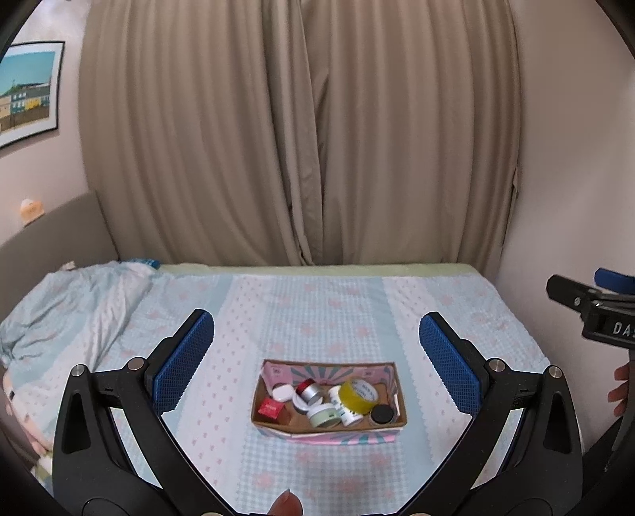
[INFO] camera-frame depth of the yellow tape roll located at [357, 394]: 45 cm
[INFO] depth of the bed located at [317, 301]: 82 cm
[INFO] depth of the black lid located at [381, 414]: 42 cm
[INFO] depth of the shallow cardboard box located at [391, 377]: 48 cm
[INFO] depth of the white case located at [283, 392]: 49 cm
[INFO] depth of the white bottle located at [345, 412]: 43 cm
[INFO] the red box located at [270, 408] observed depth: 39 cm
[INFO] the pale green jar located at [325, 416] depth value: 41 cm
